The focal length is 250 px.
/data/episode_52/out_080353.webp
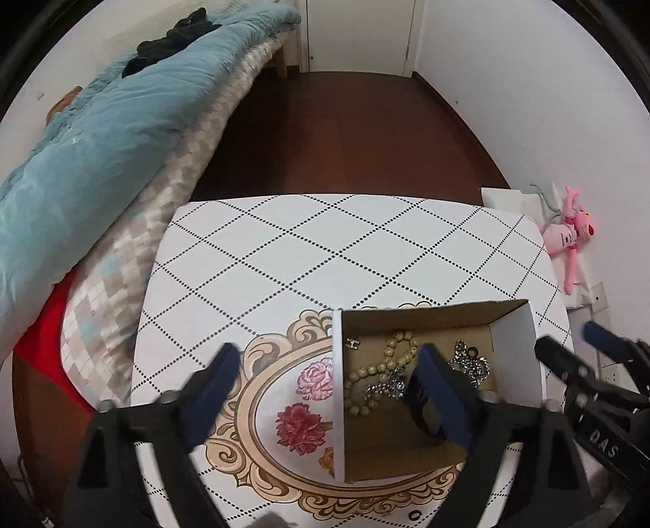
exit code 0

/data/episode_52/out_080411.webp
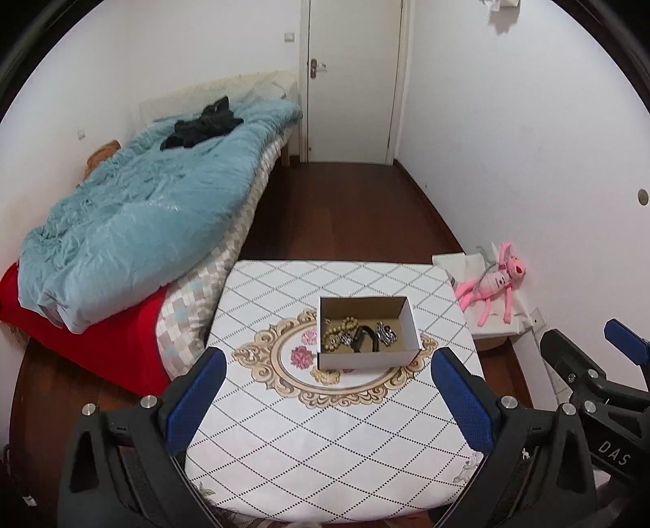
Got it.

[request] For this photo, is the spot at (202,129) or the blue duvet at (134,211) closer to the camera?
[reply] The blue duvet at (134,211).
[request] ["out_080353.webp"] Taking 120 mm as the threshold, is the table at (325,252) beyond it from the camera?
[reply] Yes.
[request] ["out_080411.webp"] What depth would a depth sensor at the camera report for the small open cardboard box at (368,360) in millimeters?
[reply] About 406 mm.
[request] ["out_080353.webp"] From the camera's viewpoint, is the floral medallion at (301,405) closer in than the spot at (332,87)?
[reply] Yes.
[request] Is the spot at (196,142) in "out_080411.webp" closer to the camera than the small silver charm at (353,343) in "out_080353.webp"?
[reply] No.
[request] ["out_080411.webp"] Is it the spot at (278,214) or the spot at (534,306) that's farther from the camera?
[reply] The spot at (278,214).
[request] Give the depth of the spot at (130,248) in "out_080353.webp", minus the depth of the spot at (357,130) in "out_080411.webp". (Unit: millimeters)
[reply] -1769 mm.
